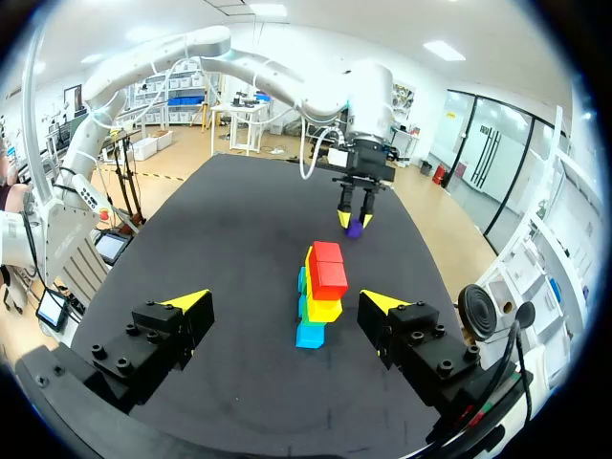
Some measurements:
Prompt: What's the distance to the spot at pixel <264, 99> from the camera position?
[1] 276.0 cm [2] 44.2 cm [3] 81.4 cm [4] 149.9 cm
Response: [1]

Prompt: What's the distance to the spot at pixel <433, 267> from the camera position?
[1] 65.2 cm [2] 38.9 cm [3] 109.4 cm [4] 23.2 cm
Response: [2]

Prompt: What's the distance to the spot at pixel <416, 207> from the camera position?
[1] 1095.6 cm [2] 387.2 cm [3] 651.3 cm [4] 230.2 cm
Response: [4]

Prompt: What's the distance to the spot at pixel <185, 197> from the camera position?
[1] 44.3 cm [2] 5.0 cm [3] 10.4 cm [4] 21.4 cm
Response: [1]

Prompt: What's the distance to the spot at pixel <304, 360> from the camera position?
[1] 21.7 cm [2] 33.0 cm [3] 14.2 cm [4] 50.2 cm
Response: [1]

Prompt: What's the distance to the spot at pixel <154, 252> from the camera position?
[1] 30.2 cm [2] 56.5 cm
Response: [1]

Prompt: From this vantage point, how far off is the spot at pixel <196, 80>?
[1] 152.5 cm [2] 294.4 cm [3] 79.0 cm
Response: [2]

